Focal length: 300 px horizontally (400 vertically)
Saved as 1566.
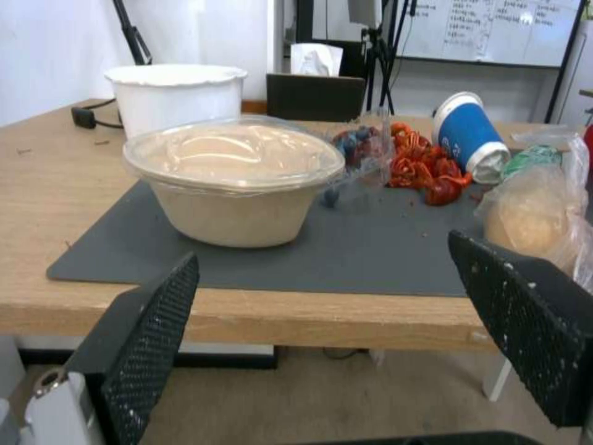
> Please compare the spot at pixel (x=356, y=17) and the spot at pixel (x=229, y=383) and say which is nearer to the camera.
The spot at pixel (x=229, y=383) is closer to the camera.
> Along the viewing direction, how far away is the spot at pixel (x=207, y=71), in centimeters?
61.2 centimetres, roughly.
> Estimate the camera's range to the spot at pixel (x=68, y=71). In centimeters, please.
77.9 centimetres from the camera.
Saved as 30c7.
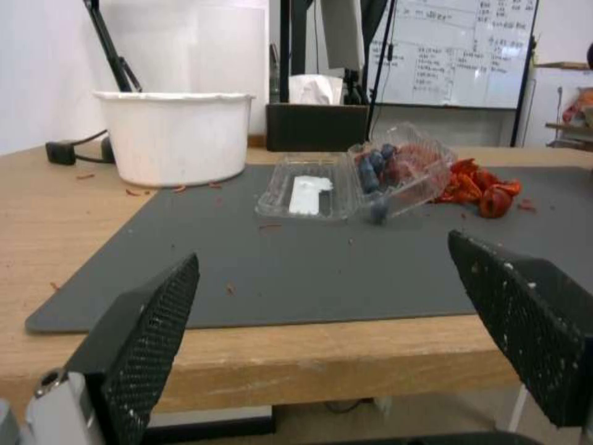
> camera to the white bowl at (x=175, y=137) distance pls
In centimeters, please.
Maybe 38.1 centimetres.
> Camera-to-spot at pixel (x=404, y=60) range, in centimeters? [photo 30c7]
Approximately 241.3 centimetres.
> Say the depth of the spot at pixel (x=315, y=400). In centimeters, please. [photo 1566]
Its depth is about 106.8 centimetres.
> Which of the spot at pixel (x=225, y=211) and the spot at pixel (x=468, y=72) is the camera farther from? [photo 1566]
The spot at pixel (x=468, y=72), I'd say.
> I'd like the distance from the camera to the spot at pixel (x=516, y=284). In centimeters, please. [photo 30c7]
The depth is 8.2 centimetres.
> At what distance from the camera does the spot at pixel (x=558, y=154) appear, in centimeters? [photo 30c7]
It's 76.9 centimetres away.
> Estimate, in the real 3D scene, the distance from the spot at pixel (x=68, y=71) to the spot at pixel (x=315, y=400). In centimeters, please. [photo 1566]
Estimated: 106.1 centimetres.
